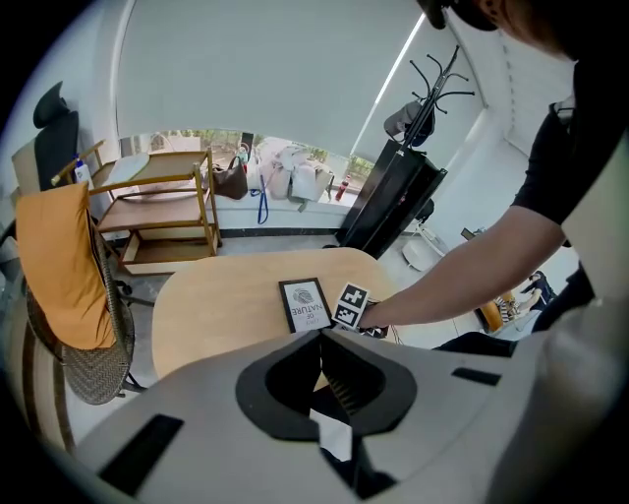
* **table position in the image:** (206,305)
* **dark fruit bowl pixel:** No dark fruit bowl in view.
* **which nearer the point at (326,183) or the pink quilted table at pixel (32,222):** No pink quilted table in view.
